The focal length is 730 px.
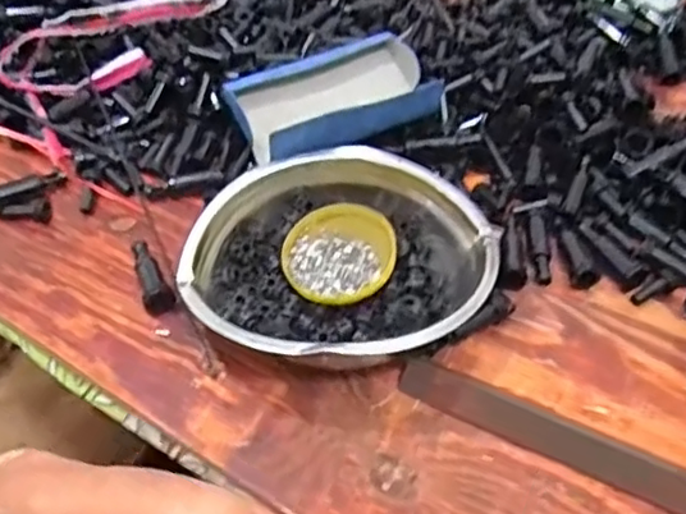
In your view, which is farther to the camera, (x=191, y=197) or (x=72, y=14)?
(x=72, y=14)

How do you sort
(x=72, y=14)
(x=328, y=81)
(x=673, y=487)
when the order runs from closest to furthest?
1. (x=673, y=487)
2. (x=328, y=81)
3. (x=72, y=14)

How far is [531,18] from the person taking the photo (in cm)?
75.6

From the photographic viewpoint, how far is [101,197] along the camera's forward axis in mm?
635

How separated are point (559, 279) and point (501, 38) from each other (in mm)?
245

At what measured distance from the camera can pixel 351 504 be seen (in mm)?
463

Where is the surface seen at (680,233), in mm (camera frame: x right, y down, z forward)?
(276, -19, 601)

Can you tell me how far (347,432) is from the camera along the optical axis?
1.625ft

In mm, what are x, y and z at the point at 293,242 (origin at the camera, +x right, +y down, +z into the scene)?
(-38, -11, 564)

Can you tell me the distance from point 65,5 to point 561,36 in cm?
50.1

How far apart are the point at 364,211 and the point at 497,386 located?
16.6 cm

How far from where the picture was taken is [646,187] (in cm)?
61.5

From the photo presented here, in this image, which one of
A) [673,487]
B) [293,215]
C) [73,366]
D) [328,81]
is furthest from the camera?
[328,81]

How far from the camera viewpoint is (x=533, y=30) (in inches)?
29.02

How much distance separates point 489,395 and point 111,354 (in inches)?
10.73

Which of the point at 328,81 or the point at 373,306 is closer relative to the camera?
the point at 373,306

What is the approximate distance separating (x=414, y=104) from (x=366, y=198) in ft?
0.309

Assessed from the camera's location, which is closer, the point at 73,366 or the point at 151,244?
the point at 73,366

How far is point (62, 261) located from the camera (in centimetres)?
59.4

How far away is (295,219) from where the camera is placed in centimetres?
58.5

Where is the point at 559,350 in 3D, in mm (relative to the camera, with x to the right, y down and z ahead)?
(160, 70, 543)

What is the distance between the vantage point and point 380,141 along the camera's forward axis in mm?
663

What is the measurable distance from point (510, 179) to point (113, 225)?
34.4 cm
